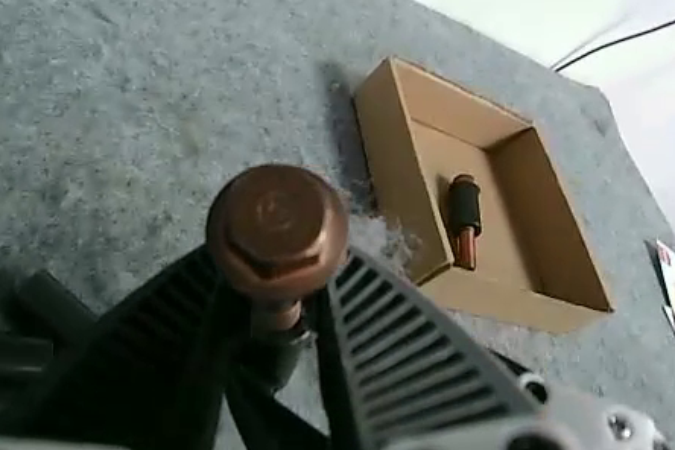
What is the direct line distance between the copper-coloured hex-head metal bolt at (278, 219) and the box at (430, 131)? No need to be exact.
~408 mm

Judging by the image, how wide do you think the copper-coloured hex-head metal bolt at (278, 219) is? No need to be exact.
~20 mm

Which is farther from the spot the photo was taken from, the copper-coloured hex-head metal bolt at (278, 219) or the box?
the box

